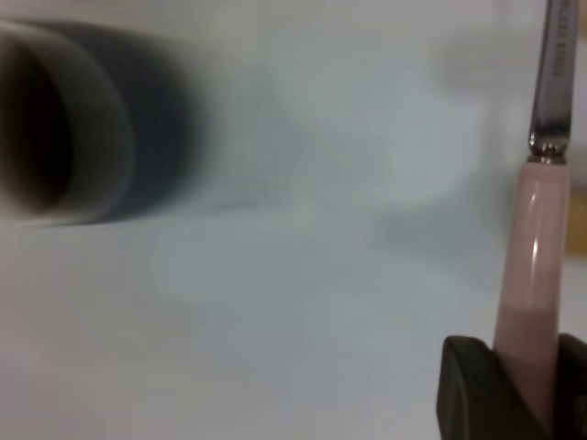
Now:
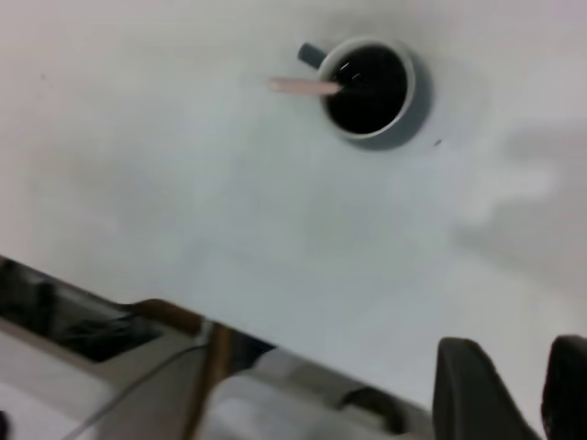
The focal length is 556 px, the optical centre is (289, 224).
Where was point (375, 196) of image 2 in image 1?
[170, 273]
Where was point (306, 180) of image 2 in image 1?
[64, 244]
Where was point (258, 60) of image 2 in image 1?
out of view
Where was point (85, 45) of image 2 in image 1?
out of view
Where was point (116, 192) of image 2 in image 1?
out of view
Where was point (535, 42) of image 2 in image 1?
[403, 16]
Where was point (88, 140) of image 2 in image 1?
out of view
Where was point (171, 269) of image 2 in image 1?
out of view
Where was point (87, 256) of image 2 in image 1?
out of view
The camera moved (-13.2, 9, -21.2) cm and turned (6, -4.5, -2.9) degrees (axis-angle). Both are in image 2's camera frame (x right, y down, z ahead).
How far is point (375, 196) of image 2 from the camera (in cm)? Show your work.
Match in image 1: (170, 273)
Lens distortion: small
Corrected for the turn = (170, 273) rotated by (-6, 4.5, 2.9) degrees = (210, 326)
Shift in x = 210 - 375 = -165 px
Pixels from centre = 210 - 289 = -79 px
Depth = (focal length × move right - pixels from centre × move ahead) / shift = (556 × (-13.2) - (-79) × (-21.2)) / (-165) = (-7339.2 - 1674.8) / (-165) = -9014 / (-165) = 54.6 cm
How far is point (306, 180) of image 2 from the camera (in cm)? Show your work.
Match in image 1: (64, 244)
Lens distortion: small
Corrected for the turn = (64, 244) rotated by (-6, 4.5, 2.9) degrees = (110, 291)
Shift in x = 110 - 306 = -196 px
Pixels from centre = 110 - 289 = -179 px
Depth = (focal length × move right - pixels from centre × move ahead) / shift = (556 × (-13.2) - (-179) × (-21.2)) / (-196) = (-7339.2 - 3794.8) / (-196) = -11134 / (-196) = 56.8 cm
